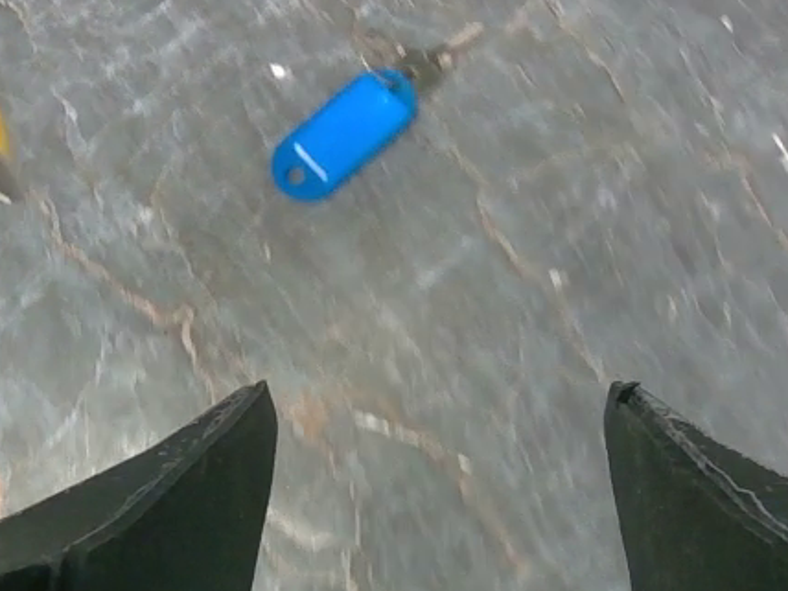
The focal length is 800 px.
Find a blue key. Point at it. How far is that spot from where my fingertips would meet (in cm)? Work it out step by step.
Where the fingertips would meet: pixel (438, 401), depth ≈ 15.0 cm
Blue key: pixel (361, 120), depth ≈ 22.7 cm
Forward = object depth - fingertip depth = 22.7 - 15.0 = 7.7 cm
Right of the fingertips ≈ -2.3 cm
Down from the fingertips ≈ -7.1 cm
Distance = √(forward² + right² + down²) = √(7.7² + (-2.3)² + (-7.1)²) = 10.7 cm
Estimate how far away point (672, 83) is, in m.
0.233
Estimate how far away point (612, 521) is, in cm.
20.2
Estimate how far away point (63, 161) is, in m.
0.237
